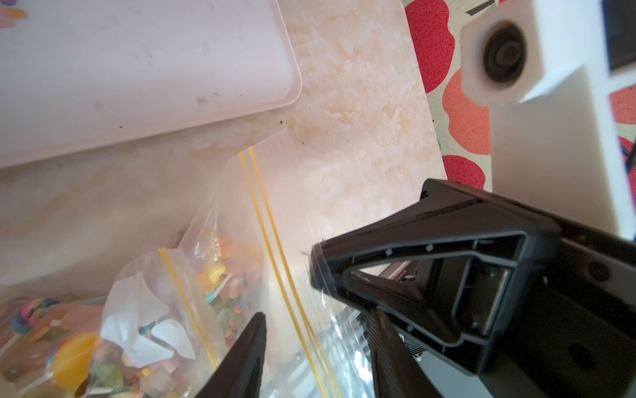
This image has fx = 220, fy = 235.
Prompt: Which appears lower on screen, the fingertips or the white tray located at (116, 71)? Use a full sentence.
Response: In the frame, the fingertips appear lower than the white tray located at (116, 71).

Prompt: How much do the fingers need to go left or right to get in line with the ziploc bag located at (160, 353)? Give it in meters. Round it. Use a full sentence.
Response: Lining my fingers up with the ziploc bag located at (160, 353) takes a sideways move of 0.09 m to the left.

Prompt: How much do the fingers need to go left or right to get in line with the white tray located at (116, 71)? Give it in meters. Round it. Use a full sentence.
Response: Lining my fingers up with the white tray located at (116, 71) takes a sideways move of 0.17 m to the left.

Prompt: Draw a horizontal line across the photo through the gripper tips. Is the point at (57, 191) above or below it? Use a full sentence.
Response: The point at (57, 191) appears above the gripper tips in the photo.

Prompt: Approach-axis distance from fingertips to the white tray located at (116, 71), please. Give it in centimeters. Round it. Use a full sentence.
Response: Looking down the gripper's axis, the fingertips are behind the white tray located at (116, 71) by 16 cm.

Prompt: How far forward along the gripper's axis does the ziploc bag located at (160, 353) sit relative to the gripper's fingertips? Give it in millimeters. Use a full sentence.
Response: In the pointing direction, the distance still to close between the jaws and the ziploc bag located at (160, 353) is 14 mm.

